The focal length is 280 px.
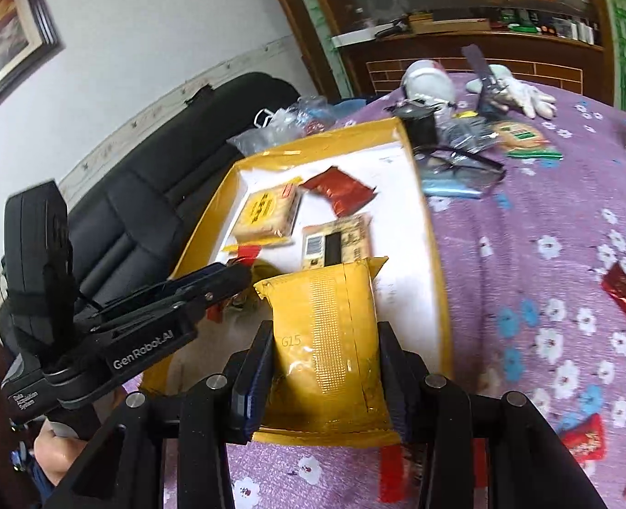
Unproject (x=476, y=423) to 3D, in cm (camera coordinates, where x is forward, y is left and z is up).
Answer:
(6.0, -4.6, -4.8)

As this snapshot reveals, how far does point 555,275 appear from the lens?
0.506ft

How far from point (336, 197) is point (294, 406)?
0.20 m

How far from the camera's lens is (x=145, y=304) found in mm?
174

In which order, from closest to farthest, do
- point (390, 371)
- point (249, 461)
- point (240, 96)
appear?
1. point (390, 371)
2. point (249, 461)
3. point (240, 96)

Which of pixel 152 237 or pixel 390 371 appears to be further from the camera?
pixel 152 237

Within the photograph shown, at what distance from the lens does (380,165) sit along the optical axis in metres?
0.31

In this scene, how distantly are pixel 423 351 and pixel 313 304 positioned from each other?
0.10 metres

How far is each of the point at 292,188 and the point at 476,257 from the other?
0.20 meters

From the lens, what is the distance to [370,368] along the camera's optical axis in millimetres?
97

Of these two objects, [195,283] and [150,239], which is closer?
[195,283]

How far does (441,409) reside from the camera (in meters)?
0.06

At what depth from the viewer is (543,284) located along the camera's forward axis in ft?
0.51

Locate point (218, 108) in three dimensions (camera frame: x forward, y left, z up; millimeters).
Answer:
(1089, 425, 648)

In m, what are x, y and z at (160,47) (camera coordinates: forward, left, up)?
(0.943, 0.753, 1.000)

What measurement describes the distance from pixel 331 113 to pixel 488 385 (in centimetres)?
117.6

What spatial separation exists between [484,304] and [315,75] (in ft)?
5.34

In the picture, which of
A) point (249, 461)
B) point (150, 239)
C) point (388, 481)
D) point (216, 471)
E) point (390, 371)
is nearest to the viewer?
point (216, 471)

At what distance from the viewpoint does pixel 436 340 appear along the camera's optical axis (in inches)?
6.52

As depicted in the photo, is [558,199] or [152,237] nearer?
[558,199]

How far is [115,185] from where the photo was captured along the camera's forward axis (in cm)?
87.0

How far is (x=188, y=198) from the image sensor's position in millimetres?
1031

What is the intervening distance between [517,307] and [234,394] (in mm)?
170
